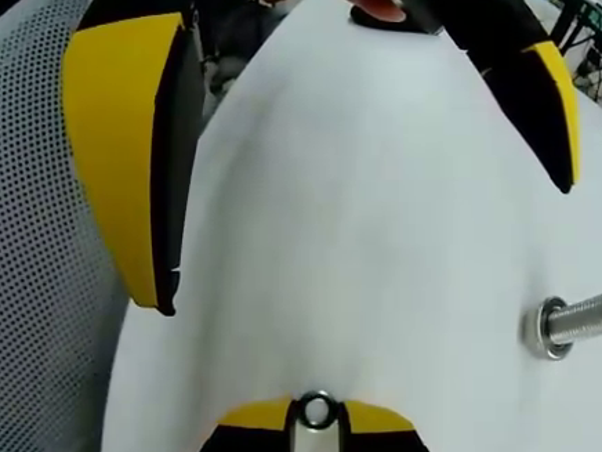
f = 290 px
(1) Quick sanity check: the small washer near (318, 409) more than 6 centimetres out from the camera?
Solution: Yes
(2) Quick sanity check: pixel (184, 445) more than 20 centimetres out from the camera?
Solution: No
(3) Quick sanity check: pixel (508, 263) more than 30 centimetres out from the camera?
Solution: No
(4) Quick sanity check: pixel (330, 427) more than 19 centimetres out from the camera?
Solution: No
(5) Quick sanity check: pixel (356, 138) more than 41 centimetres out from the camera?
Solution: No
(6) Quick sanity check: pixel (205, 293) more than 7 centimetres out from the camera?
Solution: Yes
